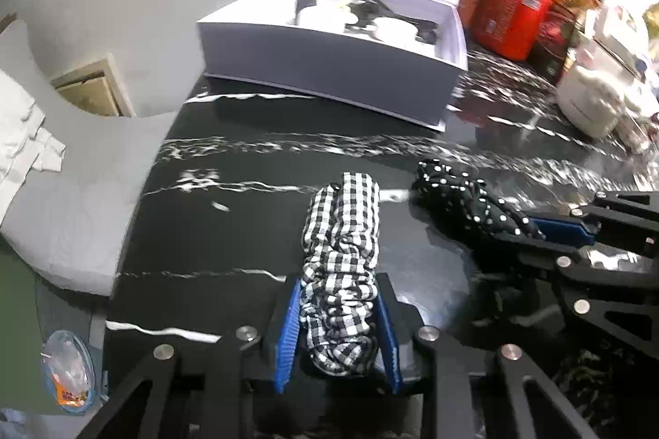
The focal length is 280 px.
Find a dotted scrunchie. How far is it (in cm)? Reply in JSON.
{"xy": [456, 192], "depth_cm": 14.4}
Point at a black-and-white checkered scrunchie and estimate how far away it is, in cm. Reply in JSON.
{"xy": [343, 241], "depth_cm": 12.0}
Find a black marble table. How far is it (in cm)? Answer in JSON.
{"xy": [211, 232], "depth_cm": 14.5}
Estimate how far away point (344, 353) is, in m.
0.09
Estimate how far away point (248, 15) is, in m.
0.24
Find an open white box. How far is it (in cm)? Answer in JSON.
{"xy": [329, 69], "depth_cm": 19.6}
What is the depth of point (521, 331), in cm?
12.5
